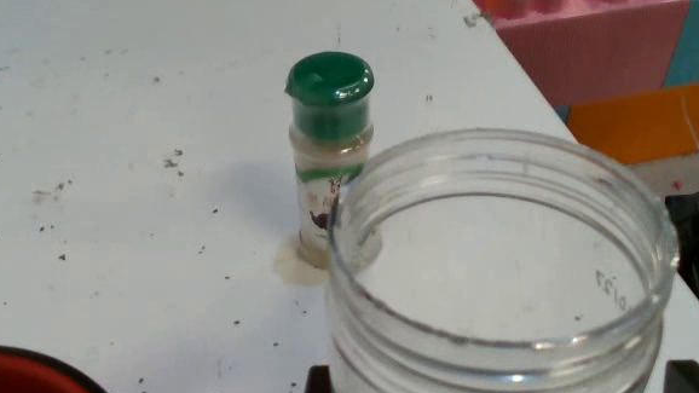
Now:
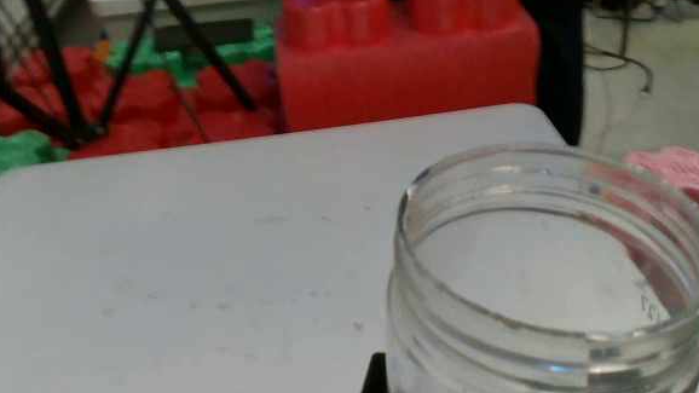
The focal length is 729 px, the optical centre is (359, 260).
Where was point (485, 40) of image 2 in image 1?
out of view
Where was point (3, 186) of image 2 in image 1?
out of view
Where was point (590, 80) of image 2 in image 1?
out of view
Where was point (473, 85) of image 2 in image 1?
out of view
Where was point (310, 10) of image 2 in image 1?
out of view
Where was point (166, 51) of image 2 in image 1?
out of view
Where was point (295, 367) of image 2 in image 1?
[82, 121]
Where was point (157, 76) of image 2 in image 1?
out of view
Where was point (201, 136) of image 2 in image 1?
out of view
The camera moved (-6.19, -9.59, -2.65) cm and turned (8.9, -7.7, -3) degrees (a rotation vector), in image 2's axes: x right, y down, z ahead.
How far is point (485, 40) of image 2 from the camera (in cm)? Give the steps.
Match in image 1: out of view, so can't triangulate
Depth ~ 80.8 cm
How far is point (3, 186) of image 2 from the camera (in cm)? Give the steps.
Match in image 1: out of view, so can't triangulate
Depth ~ 75.0 cm
